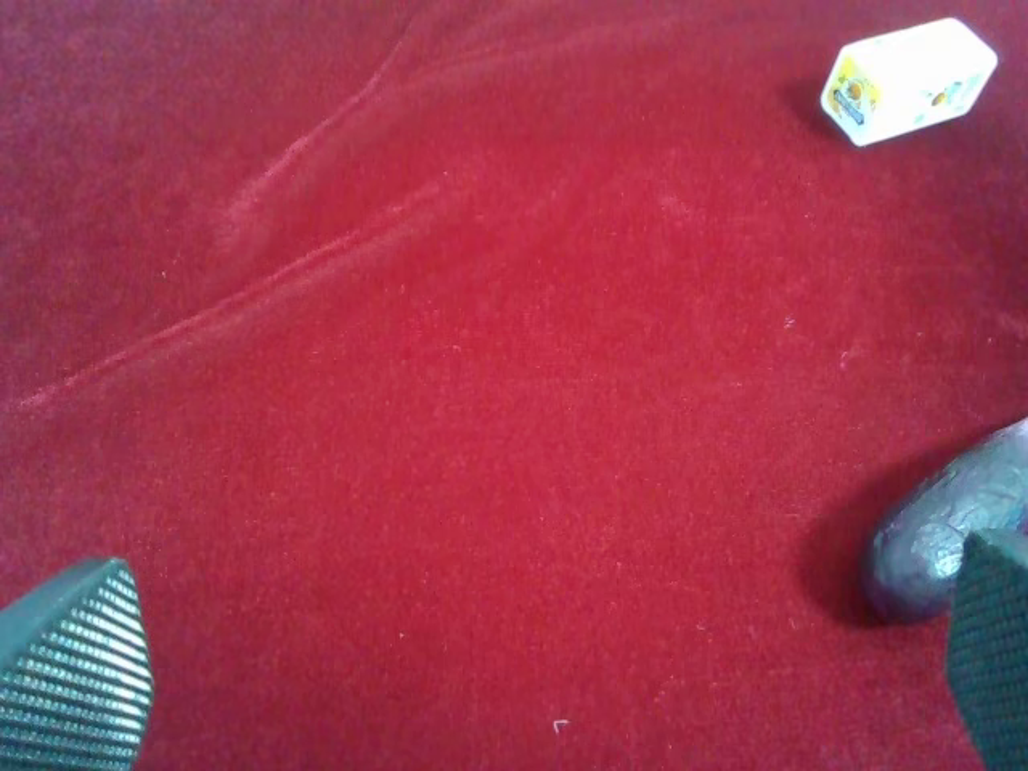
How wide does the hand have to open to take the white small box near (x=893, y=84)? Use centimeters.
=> 5.6 cm
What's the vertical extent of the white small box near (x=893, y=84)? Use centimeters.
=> 4.9 cm
